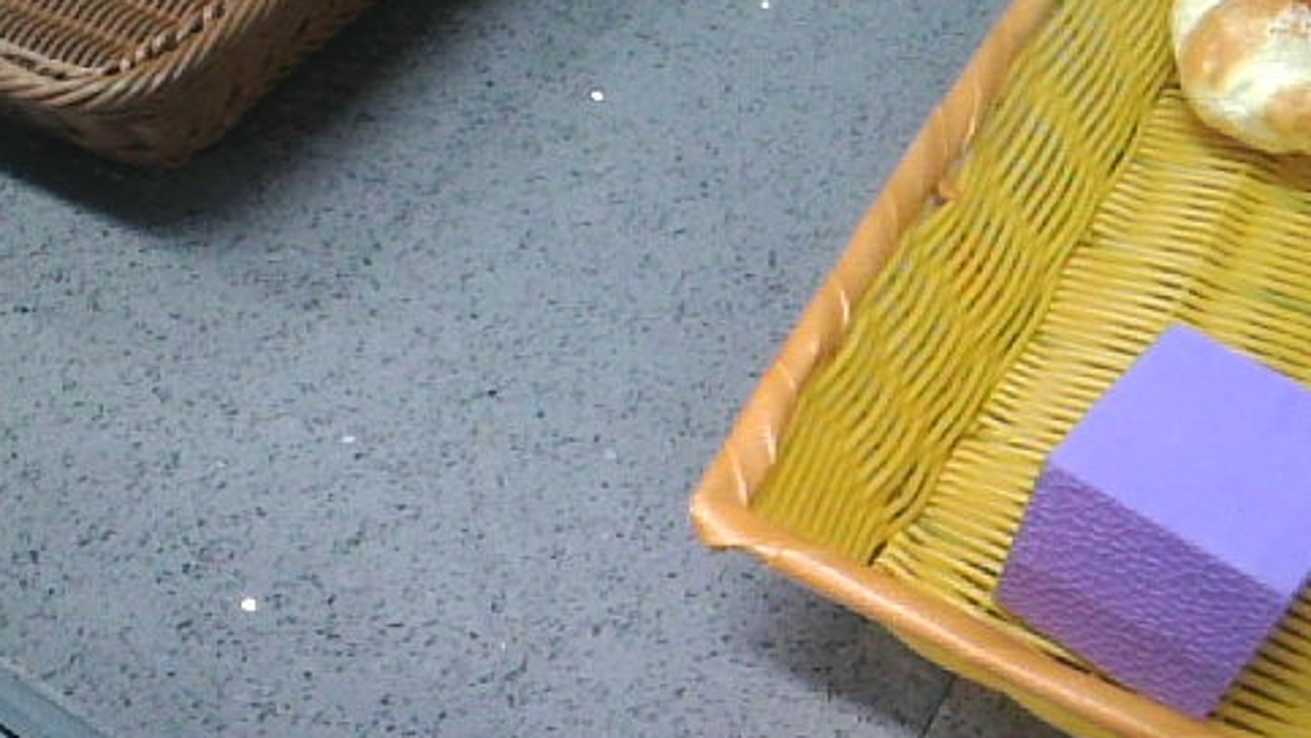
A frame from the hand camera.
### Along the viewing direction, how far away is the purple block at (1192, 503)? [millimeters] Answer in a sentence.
The purple block at (1192, 503) sits 300 mm from the camera.

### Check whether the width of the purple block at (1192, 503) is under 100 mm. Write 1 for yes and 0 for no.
1

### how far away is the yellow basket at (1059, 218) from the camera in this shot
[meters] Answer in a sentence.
The distance between the lens and the yellow basket at (1059, 218) is 0.426 m.

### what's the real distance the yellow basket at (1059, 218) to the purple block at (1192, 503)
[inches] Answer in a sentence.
distance from the yellow basket at (1059, 218) to the purple block at (1192, 503) is roughly 6.2 in

